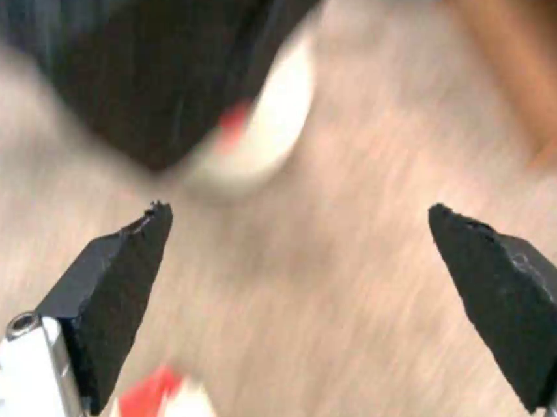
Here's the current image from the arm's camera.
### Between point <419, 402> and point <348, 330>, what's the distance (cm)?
About 11.3 centimeters.

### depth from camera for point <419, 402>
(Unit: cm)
Point <419, 402> sits about 41.3 centimeters away.

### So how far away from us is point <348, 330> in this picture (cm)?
The camera is 44.1 centimeters from point <348, 330>.

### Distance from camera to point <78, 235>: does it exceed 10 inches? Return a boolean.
true

